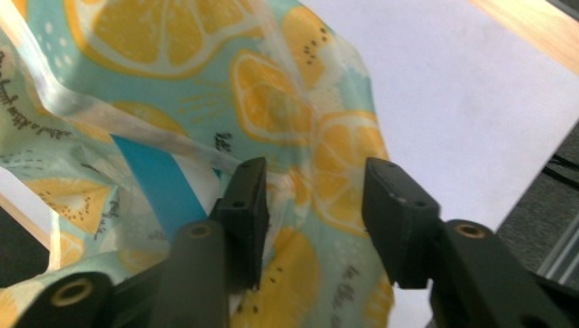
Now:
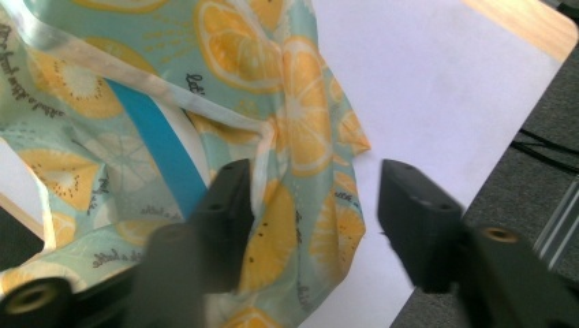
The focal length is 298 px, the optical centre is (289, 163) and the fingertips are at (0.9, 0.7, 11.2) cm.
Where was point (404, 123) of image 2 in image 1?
[427, 146]
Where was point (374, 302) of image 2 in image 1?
out of view
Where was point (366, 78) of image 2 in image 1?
[389, 96]
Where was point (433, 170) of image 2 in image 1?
[455, 197]
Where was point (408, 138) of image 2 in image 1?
[431, 162]
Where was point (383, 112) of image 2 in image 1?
[405, 133]
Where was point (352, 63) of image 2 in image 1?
[376, 79]
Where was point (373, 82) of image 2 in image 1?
[396, 101]
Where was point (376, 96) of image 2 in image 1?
[399, 116]
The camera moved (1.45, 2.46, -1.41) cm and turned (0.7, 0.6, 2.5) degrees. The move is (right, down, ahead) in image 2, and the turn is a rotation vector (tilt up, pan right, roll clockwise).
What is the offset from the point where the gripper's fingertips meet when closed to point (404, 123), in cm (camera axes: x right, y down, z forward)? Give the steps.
Same point in image 1: (427, 146)
Lens distortion: small
With the camera's turn undone = (427, 146) rotated by (-0.7, -0.6, -2.5) degrees = (422, 144)
Disparity in y = 144 − 123 = 21 px
Pixels from centre = 144 − 163 = -19 px
Depth = (focal length × move down − pixels from centre × move ahead) / disparity = (298 × 2.46 − (-19) × (-1.41)) / 21 = (733.08 − 26.79) / 21 = 706.29 / 21 = 33.6 cm
Right of the camera = (x − centre x) × depth / focal length = (404 − 289) × 33.6 / 298 = 13.0 cm
Down from the camera = (y − centre y) × depth / focal length = (123 − 163) × 33.6 / 298 = -4.5 cm
From the fingertips = (right, down, depth) − fingertips = (13.0, -4.5, 33.6) − (0.9, 0.7, 11.2) = (12.1, -5.2, 22.4) cm
If I closed now, would that point be between the fingertips? no
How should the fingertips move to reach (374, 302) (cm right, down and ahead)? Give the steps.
Same point in image 1: out of view, so can't triangulate
Estimated depth ≈ 32.0 cm
Right of the camera ≈ 9.3 cm
Down from the camera ≈ 15.1 cm
From the fingertips = (right, down, depth) − fingertips = (9.3, 15.1, 32.0) − (0.9, 0.7, 11.2) = (8.4, 14.4, 20.8) cm
If I closed now, would that point be between the fingertips? no
